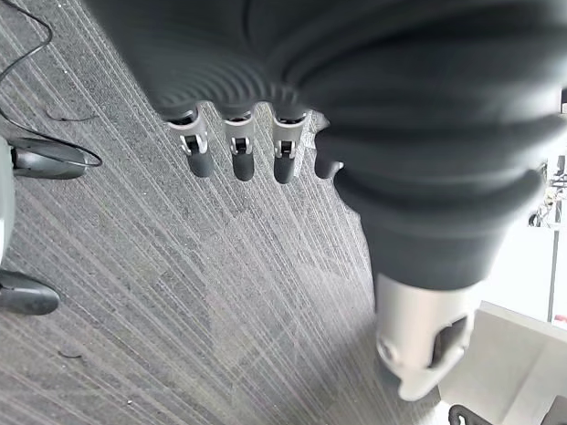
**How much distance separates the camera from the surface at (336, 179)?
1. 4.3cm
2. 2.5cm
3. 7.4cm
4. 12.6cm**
3

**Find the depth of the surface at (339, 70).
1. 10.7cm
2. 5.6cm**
2

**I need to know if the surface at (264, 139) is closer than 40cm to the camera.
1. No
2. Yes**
1

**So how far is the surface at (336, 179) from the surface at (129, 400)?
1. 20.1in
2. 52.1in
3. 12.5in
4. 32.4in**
4

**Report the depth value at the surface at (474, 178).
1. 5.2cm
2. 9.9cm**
1

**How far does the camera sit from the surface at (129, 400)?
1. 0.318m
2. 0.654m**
2

